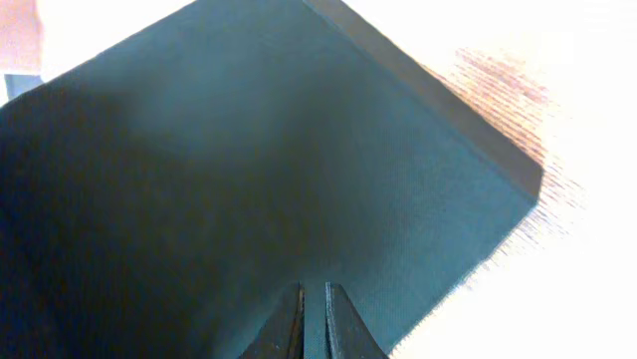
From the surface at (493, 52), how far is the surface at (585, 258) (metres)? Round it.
Approximately 0.14 m.
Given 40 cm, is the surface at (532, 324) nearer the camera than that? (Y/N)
Y
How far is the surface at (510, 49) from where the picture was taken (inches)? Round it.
The camera is 8 in from the surface at (510, 49).
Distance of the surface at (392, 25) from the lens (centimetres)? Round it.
It's roughly 24 cm from the lens.
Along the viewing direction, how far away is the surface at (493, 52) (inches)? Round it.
Roughly 8 in.
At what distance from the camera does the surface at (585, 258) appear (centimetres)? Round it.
20 cm, roughly.
